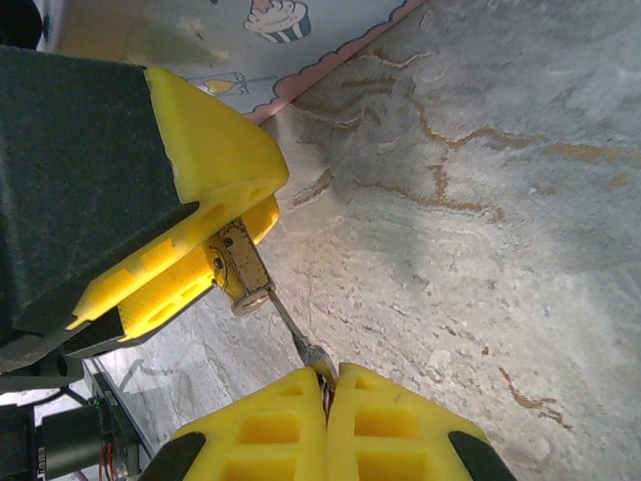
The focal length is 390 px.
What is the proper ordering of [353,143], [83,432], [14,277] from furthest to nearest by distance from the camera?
[83,432] > [353,143] > [14,277]

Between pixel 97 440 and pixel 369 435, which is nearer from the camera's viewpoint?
pixel 369 435

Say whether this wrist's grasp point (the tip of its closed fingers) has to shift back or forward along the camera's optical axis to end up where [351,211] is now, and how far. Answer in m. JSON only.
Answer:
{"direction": "forward", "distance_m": 0.029}

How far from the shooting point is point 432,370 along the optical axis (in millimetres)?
101

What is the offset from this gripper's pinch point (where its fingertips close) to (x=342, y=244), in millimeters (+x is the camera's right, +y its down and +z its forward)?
(5, -34, 33)

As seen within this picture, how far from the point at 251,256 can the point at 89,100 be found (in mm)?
44

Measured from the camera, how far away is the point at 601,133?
0.070m

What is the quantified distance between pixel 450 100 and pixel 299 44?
1.84 inches

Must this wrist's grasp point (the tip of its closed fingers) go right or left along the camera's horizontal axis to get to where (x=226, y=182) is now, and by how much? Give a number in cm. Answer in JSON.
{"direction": "left", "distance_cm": 2.1}

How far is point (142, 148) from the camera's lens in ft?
0.245

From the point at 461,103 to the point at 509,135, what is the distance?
0.015 meters

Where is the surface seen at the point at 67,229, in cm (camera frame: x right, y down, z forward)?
(-4.4, -0.2, 6.7)

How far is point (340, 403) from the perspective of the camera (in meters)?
0.073

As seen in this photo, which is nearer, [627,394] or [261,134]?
[627,394]

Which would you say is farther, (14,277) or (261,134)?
(261,134)

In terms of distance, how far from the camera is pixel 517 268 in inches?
3.26

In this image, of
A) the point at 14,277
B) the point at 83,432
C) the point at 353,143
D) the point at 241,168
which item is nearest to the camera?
the point at 14,277

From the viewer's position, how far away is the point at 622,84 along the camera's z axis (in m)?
0.067

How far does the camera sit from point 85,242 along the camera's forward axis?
0.068m

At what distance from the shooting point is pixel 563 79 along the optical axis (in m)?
0.075

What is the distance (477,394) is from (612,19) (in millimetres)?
80

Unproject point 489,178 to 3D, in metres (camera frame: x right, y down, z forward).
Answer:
(0.037, -0.014, 0.087)

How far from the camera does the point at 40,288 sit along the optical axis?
0.210 feet

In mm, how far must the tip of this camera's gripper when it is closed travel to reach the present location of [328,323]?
41

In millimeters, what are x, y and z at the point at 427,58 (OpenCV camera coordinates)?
(27, -46, 99)

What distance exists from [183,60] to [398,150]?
2.64 inches

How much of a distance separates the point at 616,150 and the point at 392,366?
7.5 centimetres
